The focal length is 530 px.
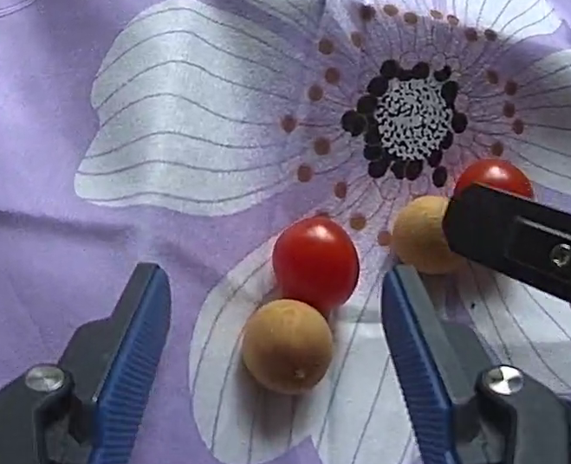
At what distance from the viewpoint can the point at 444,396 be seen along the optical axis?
8.2 cm

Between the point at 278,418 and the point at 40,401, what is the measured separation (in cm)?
8.3

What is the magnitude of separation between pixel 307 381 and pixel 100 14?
0.139 metres

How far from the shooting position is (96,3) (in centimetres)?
17.1

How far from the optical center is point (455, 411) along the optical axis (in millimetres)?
79

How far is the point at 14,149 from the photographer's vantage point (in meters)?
0.156

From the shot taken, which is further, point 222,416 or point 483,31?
point 483,31

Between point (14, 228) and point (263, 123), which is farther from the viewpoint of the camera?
point (263, 123)

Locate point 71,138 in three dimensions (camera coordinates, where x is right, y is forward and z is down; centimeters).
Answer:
(-6.7, 15.4, -2.8)

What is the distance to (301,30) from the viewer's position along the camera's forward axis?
0.179 metres

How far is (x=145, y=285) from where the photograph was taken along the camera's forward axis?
0.111m

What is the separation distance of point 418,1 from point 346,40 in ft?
0.136

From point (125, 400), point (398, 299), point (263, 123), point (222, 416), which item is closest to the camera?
point (125, 400)

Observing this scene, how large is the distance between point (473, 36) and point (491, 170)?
60 mm

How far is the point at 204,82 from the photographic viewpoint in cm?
16.2

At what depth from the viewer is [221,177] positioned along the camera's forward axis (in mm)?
158

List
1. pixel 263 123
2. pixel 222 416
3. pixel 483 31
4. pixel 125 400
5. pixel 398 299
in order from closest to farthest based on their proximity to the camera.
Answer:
1. pixel 125 400
2. pixel 398 299
3. pixel 222 416
4. pixel 263 123
5. pixel 483 31

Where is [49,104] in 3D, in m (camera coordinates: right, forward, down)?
(-0.080, 0.163, -0.041)

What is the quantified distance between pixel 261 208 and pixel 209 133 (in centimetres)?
2.8

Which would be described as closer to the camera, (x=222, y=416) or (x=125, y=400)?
(x=125, y=400)

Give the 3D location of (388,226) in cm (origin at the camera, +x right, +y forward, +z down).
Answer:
(3.5, 18.1, -0.2)

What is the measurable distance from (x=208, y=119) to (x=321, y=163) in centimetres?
4.1

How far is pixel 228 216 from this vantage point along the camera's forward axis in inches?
6.21
